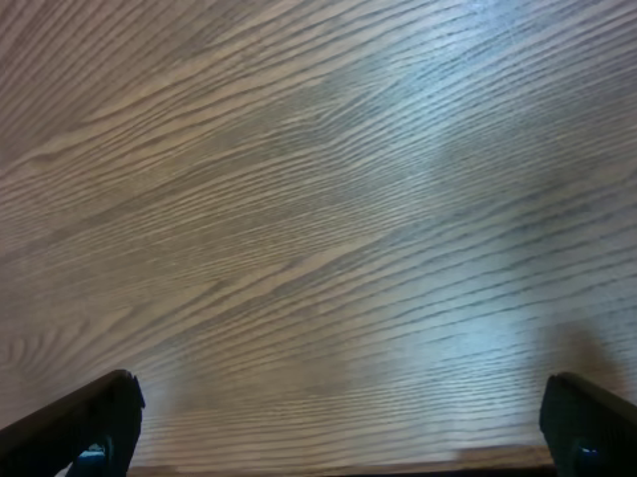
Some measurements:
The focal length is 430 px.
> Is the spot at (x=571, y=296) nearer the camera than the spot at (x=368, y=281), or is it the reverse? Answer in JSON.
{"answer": "spot at (x=571, y=296)"}
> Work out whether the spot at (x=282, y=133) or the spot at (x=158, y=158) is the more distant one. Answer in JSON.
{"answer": "spot at (x=158, y=158)"}
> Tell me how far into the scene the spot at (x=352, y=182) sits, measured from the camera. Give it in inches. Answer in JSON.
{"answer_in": 11.5}
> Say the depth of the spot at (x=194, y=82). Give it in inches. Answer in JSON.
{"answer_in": 12.3}
